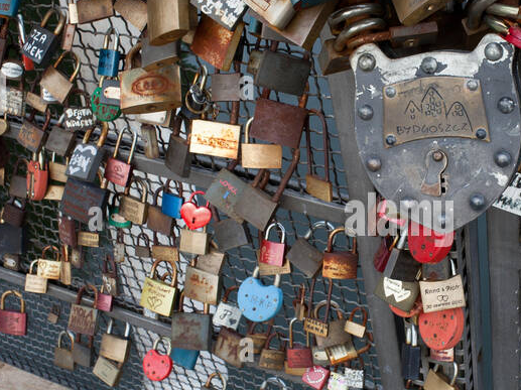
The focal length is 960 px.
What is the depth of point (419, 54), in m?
0.76
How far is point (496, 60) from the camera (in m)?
0.74
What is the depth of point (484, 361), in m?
1.11
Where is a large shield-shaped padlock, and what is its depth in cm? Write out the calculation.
Pixel: (437, 128)
Endpoints: (361, 46), (498, 199)
Span in pixels = sqrt((498 - 361)^2 + (199 - 46)^2) = 205 px
Actual span ≈ 16.2 cm
Distance = focal length * actual span / span in pixels = 960 * 16.2 / 205 = 75.9 cm
